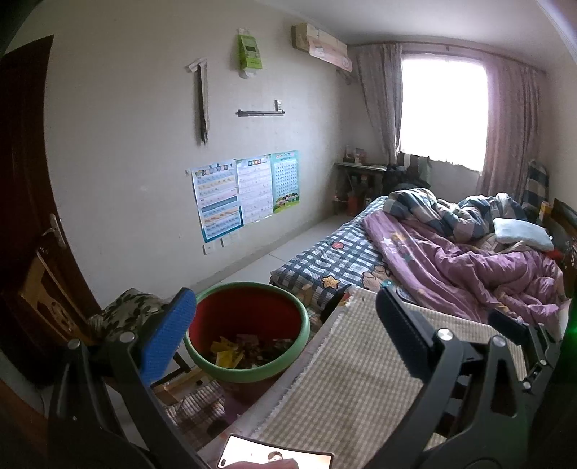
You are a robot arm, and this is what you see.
Q: From the camera's point of view, which is nearer: the surface at (232, 136) or the surface at (327, 143)?
A: The surface at (232, 136).
Q: What's the z-distance of the surface at (120, 162) from the camera?
A: About 100.1 centimetres.
Q: Which is nearer to the camera, would you say: the surface at (399, 94) or the surface at (408, 334)?
A: The surface at (408, 334).
Q: Depth estimate for the surface at (159, 112), please.
A: About 109.4 centimetres.
Q: So how far away from us is the surface at (258, 390) in this picture?
A: About 34.8 centimetres.
